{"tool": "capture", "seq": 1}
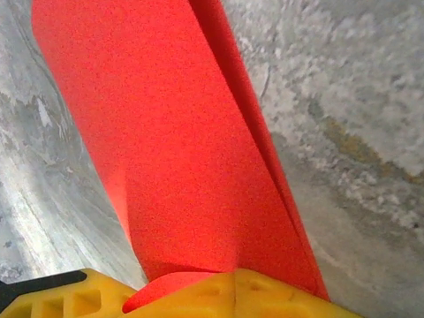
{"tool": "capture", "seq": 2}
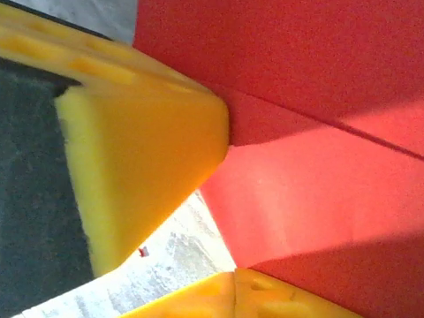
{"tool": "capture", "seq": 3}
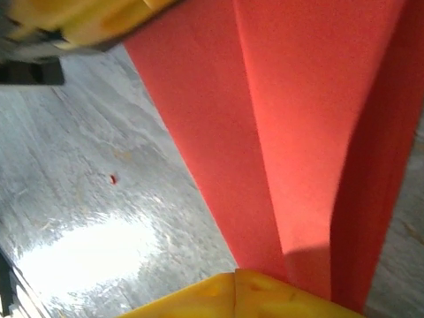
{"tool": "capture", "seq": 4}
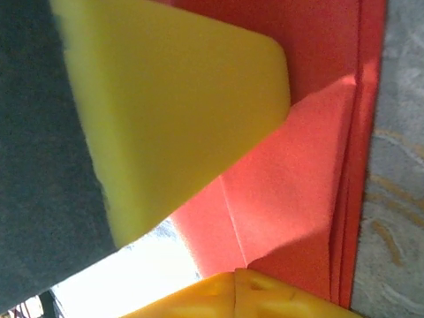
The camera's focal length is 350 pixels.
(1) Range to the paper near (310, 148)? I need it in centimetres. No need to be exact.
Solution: 7 centimetres
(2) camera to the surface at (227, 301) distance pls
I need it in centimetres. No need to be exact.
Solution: 7 centimetres
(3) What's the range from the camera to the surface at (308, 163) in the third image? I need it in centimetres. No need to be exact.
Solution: 8 centimetres
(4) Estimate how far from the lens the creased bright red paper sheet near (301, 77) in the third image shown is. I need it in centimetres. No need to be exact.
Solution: 7 centimetres
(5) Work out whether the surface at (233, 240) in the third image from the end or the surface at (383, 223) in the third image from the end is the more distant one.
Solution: the surface at (233, 240) in the third image from the end
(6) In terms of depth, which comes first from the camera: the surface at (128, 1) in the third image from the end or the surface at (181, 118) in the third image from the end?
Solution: the surface at (181, 118) in the third image from the end
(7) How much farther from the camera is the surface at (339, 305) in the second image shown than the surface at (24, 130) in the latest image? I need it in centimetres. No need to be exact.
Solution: 3 centimetres
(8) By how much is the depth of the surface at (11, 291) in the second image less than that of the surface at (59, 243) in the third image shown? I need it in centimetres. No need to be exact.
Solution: 15 centimetres
